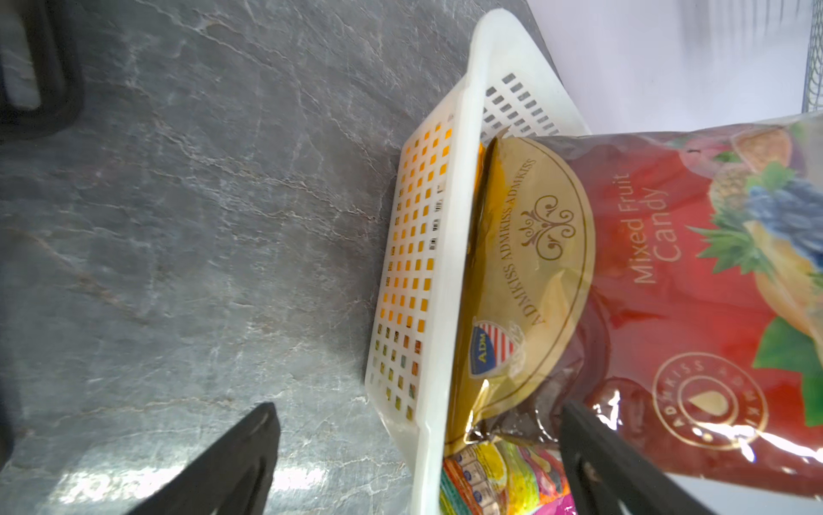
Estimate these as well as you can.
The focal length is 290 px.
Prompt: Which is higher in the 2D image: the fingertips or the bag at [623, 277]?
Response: the bag at [623, 277]

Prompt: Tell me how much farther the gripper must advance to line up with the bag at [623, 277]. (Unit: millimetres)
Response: 47 millimetres

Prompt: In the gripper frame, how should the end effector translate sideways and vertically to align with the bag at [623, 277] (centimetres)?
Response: 9.2 centimetres to the right, 2.2 centimetres up

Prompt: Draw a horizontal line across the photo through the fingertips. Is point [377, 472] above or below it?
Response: below

